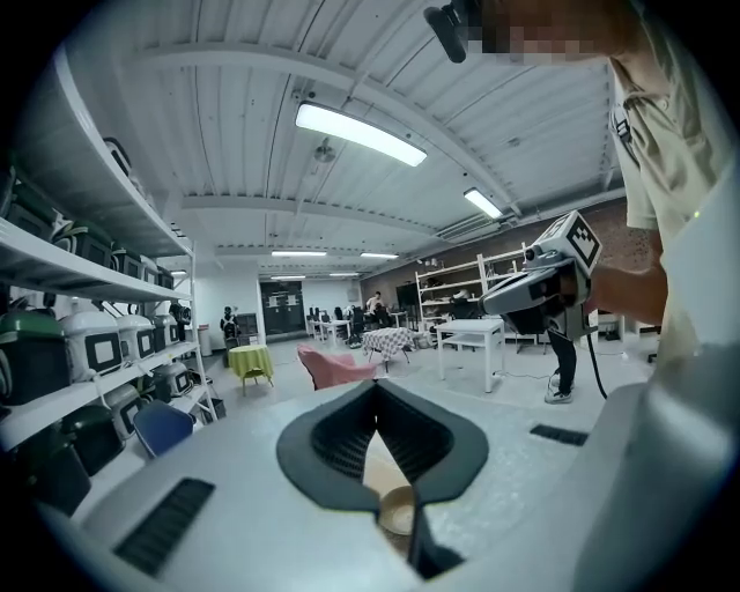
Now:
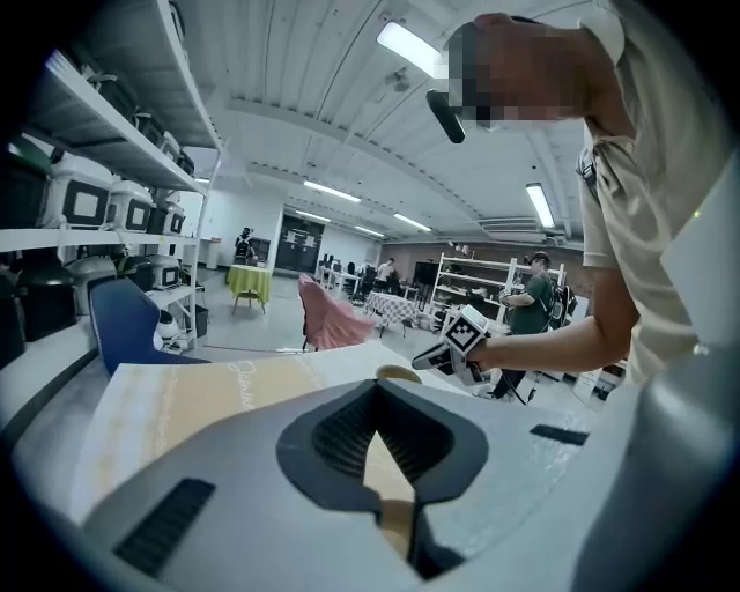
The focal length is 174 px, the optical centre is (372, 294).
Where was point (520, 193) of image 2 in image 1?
[462, 200]
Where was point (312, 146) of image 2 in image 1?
[269, 220]
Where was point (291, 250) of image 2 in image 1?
[277, 314]
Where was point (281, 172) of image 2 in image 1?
[248, 248]
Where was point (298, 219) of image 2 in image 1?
[275, 283]
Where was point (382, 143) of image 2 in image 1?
[329, 201]
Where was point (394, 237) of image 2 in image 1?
[368, 271]
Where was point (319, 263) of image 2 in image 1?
[307, 317]
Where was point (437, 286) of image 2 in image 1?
[422, 303]
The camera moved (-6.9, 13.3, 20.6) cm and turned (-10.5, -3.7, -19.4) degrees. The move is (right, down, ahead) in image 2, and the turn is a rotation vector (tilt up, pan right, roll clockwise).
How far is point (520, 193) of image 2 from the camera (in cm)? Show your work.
Same point in image 1: (462, 200)
Lens distortion: too large to triangulate
Estimated depth ≈ 212.6 cm
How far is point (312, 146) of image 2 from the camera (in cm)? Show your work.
Same point in image 1: (269, 220)
Lens distortion: too large to triangulate
Estimated depth ≈ 232.1 cm
